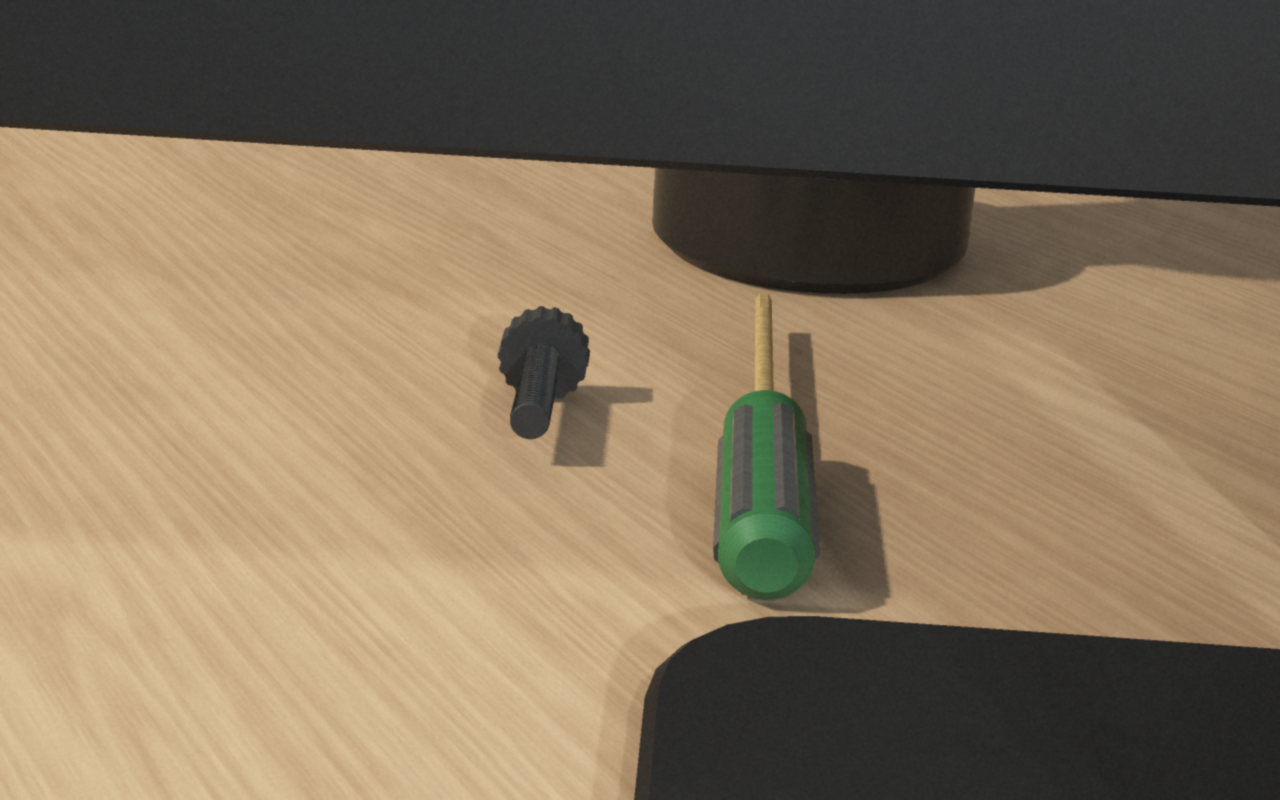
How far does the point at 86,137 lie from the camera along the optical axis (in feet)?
1.775

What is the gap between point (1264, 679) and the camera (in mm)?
264

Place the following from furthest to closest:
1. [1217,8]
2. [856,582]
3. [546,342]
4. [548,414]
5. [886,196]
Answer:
[886,196], [546,342], [548,414], [856,582], [1217,8]

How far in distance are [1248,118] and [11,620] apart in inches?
8.25

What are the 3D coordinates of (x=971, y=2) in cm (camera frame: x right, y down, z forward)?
(2.9, -3.4, 15.0)

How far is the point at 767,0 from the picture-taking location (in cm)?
15.1

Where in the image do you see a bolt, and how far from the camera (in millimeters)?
(541, 365), 355 millimeters

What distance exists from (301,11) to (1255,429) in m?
0.278

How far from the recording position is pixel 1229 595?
1.010ft

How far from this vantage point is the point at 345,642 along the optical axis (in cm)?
28.0

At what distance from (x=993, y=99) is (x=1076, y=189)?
12mm

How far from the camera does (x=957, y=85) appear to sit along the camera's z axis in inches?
6.04

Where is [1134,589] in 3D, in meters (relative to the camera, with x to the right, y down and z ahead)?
(0.087, 0.033, 0.308)

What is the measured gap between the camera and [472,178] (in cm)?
52.0

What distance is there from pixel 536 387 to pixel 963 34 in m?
0.201

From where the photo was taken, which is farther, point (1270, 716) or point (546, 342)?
point (546, 342)

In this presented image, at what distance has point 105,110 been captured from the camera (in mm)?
159

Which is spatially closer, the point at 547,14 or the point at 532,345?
the point at 547,14
